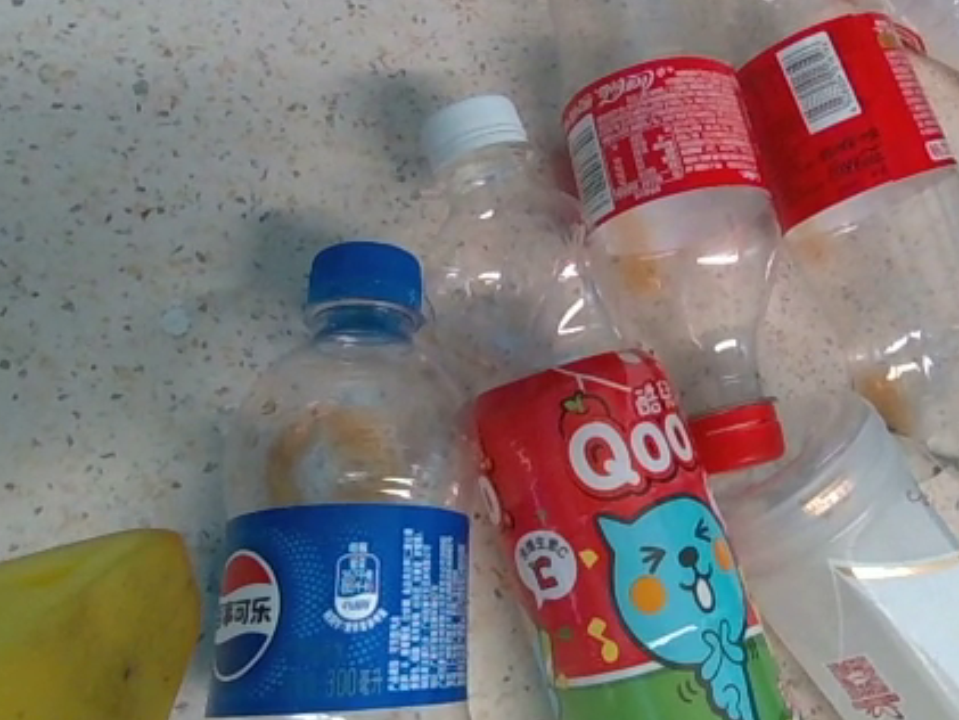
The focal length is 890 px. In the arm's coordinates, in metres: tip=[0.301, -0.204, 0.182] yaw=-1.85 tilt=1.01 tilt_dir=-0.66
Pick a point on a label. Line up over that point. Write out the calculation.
Label: at (340, 611)
Where the gripper would land: (335, 620)
Offset right in the image ≈ 0.002 m
Offset up in the image ≈ 0.002 m
Image right, in the arm's axes = (cos(yaw), sin(yaw)) = (cos(-1.85), sin(-1.85)) = (-0.276, -0.961)
Image up, in the arm's axes = (-sin(yaw), cos(yaw)) = (0.961, -0.276)
Move = offset right × image right + offset up × image up = 0.002 × (-0.276, -0.961) + 0.002 × (0.961, -0.276) = (0.001, -0.002) m
Goal = tip + move = (0.301, -0.204) + (0.001, -0.002) = (0.302, -0.206) m
Distance to move = √(0.001² + (-0.002)²) = 0.002 m
Lined up already (within 0.02 m)? 0.002 < 0.02, so yes
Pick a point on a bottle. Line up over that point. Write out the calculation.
Bottle: at (335, 698)
Where the gripper would land: (335, 620)
Offset right in the image ≈ 0.002 m
Offset up in the image ≈ -0.015 m
Image right, in the arm's axes = (cos(yaw), sin(yaw)) = (cos(-1.85), sin(-1.85)) = (-0.276, -0.961)
Image up, in the arm's axes = (-sin(yaw), cos(yaw)) = (0.961, -0.276)
Move = offset right × image right + offset up × image up = 0.002 × (-0.276, -0.961) + (-0.015) × (0.961, -0.276) = (-0.015, 0.002) m
Goal = tip + move = (0.301, -0.204) + (-0.015, 0.002) = (0.286, -0.202) m
Distance to move = √((-0.015)² + 0.002²) = 0.015 m
Lined up already (within 0.02 m)? 0.015 < 0.02, so yes
